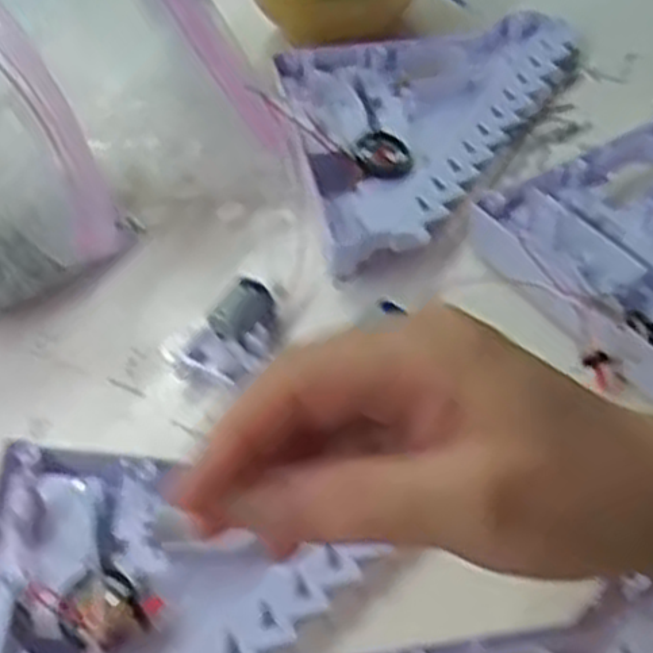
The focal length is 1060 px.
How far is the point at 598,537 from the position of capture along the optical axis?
0.839 feet

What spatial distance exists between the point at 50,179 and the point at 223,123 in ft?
0.31

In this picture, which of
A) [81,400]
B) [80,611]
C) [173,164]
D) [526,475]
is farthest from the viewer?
[173,164]

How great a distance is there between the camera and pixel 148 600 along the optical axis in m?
0.36

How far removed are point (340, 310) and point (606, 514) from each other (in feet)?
0.71

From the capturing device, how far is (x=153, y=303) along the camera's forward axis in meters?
0.47

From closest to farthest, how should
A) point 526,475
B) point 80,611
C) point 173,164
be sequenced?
point 526,475 → point 80,611 → point 173,164

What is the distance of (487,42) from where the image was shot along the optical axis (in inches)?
21.16

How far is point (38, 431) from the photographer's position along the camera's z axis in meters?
0.43

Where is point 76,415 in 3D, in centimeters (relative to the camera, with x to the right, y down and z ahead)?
(-10.1, 3.6, 43.6)

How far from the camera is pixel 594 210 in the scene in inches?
17.92

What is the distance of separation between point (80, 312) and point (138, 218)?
0.194 ft

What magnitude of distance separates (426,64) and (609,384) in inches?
7.66

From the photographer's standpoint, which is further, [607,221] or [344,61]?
[344,61]

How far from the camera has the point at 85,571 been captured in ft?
1.19

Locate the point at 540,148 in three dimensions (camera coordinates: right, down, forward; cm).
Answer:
(10.3, -8.6, 50.1)

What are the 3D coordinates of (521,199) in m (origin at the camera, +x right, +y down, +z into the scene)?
(0.082, -0.054, 0.440)

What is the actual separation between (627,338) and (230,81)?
214mm

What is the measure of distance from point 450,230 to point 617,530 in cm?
23.4

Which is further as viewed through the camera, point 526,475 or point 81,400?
point 81,400

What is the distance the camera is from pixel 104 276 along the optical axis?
0.47 metres

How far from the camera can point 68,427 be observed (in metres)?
0.43

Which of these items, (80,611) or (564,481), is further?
(80,611)
